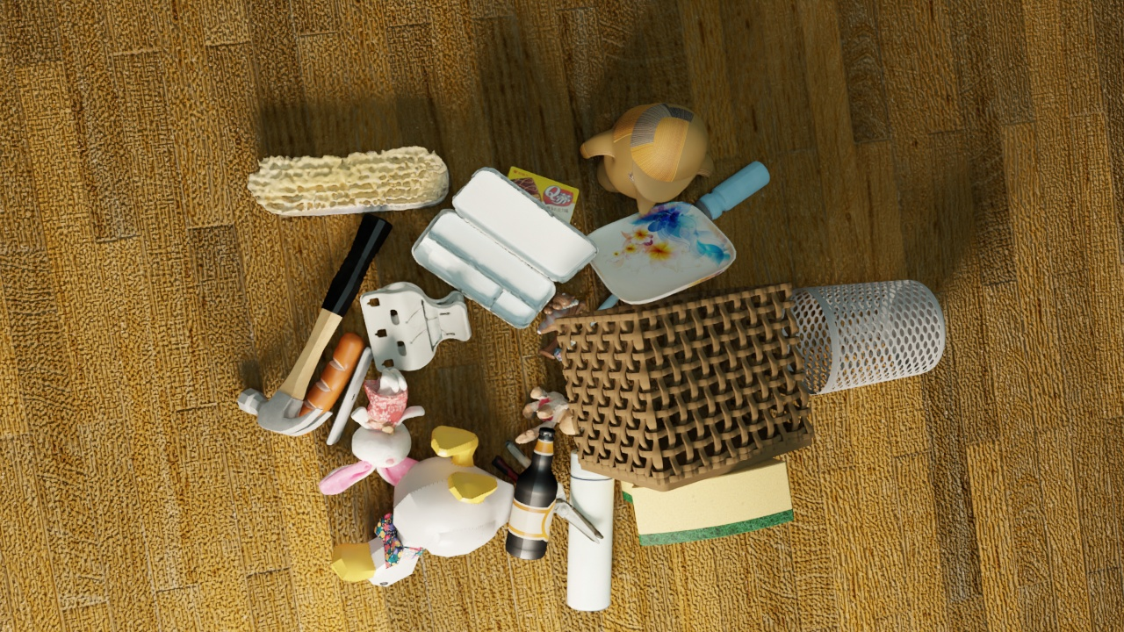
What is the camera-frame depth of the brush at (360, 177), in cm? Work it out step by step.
Edges: (247, 188), (448, 174)
Actual span parallel to the image plane: about 28.3 cm
Span in the image = sqrt((448 - 247)^2 + (188 - 174)^2) = 201 px
Focal length: about 810 px
Depth = focal length * actual span / span in the image = 810 * 28.3 / 201 = 114.0 cm
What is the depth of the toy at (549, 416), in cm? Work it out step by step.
Edges: (520, 434), (578, 434)
Actual span parallel to the image plane: about 8.5 cm
Span in the image = 578 - 520 = 58 px
Depth = focal length * actual span / span in the image = 810 * 8.5 / 58 = 118.7 cm
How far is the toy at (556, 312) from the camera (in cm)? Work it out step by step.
Edges: (576, 297), (539, 354)
Actual span parallel to the image plane: about 9.9 cm
Span in the image = sqrt((576 - 539)^2 + (354 - 297)^2) = 68 px
Depth = focal length * actual span / span in the image = 810 * 9.9 / 68 = 117.9 cm
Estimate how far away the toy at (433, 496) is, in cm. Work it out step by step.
Edges: (474, 433), (348, 582)
Actual span parallel to the image plane: about 27.0 cm
Span in the image = sqrt((474 - 348)^2 + (582 - 433)^2) = 195 px
Depth = focal length * actual span / span in the image = 810 * 27.0 / 195 = 112.2 cm
